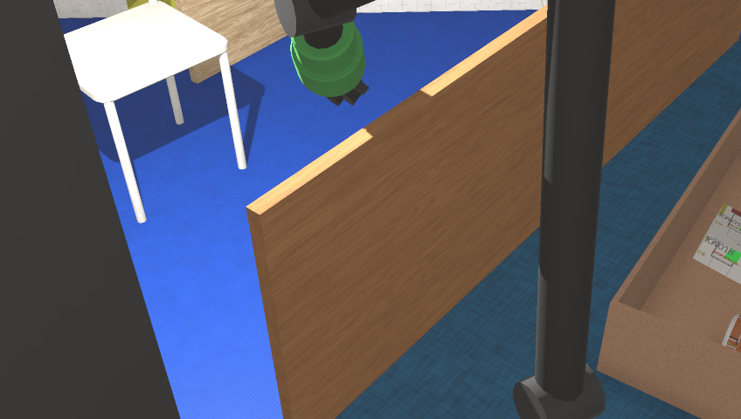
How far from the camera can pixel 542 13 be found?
3.642 ft

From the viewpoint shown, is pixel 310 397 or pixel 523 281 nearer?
pixel 310 397

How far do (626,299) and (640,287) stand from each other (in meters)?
0.054

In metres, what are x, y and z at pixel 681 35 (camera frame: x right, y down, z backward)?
(0.565, -0.317, -1.529)

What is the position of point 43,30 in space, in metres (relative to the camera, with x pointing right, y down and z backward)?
(-0.493, -0.269, -1.267)

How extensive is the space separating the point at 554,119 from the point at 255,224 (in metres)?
0.336

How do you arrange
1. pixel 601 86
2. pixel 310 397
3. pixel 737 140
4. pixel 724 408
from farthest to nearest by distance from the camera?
pixel 737 140 > pixel 310 397 > pixel 724 408 > pixel 601 86

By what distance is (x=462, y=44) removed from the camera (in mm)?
3342

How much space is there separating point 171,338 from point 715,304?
58.00 inches

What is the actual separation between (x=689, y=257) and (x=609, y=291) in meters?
0.138

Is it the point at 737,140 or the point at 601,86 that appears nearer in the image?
the point at 601,86

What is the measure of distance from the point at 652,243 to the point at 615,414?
214 mm

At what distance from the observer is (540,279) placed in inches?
28.21

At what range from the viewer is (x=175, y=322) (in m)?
2.241

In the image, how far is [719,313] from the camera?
3.625 feet

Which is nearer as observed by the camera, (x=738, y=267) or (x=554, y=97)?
(x=554, y=97)

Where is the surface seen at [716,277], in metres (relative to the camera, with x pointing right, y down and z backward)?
(0.477, 0.093, -1.157)

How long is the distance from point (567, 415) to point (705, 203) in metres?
0.618

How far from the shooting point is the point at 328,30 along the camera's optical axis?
2.808 ft

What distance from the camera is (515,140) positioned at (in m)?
1.181

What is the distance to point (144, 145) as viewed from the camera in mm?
2888

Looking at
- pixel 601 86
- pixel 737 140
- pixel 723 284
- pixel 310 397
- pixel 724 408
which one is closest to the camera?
pixel 601 86

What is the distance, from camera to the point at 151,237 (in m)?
2.512
